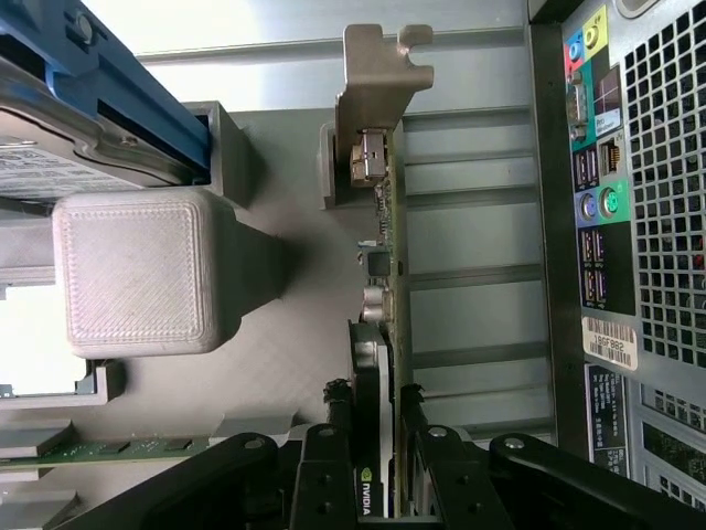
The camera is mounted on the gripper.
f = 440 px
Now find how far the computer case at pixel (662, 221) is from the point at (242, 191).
16.7 cm
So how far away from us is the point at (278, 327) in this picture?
21.3 cm
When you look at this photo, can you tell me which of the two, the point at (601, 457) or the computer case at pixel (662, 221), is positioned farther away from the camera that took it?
the point at (601, 457)
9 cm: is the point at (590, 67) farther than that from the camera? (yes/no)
yes
